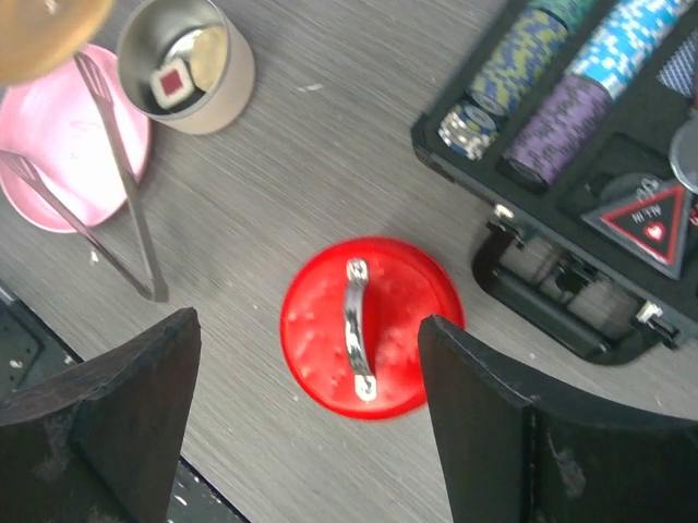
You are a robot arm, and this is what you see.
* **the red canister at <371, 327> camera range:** 25.9 cm
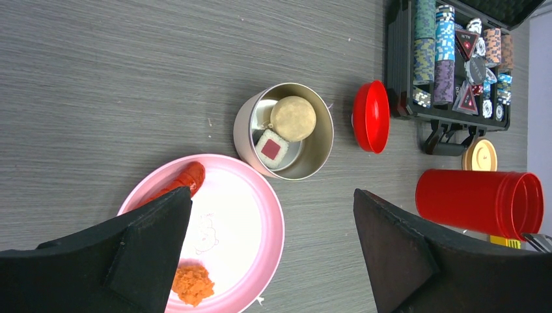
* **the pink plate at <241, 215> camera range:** 36.2 cm
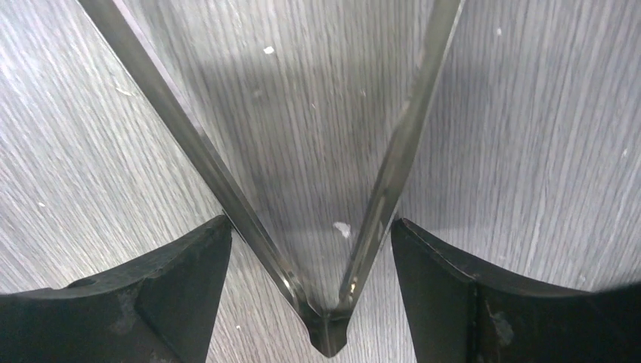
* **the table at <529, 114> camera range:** 12.4 cm
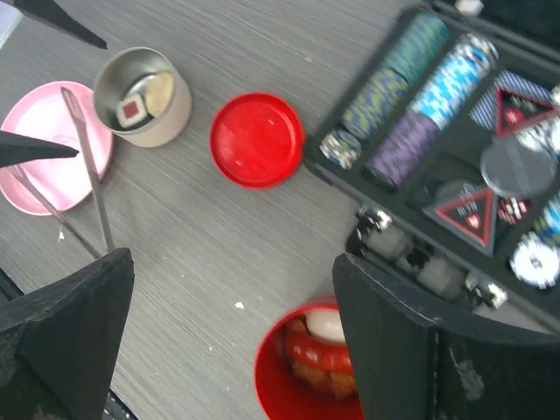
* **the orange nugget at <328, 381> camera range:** 38.5 cm
